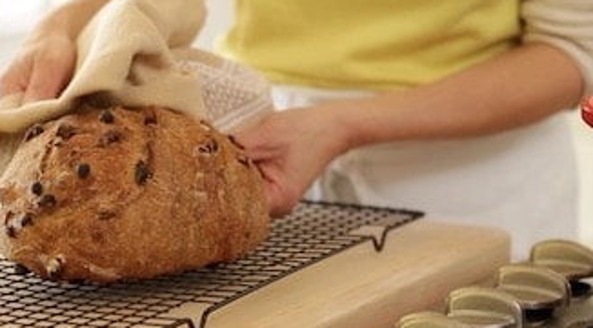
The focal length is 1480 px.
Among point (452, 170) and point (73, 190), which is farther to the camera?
point (452, 170)

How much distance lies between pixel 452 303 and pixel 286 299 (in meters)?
0.11

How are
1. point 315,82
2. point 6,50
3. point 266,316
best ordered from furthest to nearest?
point 6,50, point 315,82, point 266,316

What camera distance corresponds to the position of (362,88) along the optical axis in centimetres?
129

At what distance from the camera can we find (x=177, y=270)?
932 millimetres

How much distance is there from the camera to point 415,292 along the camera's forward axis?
983 millimetres

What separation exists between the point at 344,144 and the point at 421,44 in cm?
15

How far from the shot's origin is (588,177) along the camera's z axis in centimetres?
225

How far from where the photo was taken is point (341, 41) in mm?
1282

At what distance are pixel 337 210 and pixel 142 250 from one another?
1.00 ft

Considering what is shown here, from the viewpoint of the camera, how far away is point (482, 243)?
1092 millimetres

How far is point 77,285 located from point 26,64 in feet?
0.71

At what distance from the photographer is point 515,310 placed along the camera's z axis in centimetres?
86

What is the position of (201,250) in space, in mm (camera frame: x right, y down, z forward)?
(-60, 55, 935)

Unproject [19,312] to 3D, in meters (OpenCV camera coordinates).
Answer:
(-0.17, 0.09, 0.89)

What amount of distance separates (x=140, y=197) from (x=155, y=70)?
0.12 m

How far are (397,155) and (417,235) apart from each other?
0.69ft

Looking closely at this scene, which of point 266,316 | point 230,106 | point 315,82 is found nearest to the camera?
point 266,316

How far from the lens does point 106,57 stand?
37.7 inches

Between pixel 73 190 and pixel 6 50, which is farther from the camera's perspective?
pixel 6 50

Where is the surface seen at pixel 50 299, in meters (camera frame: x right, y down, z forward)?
(-0.15, 0.08, 0.91)

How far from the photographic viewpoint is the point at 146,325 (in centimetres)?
86

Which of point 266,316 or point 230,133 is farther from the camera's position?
point 230,133
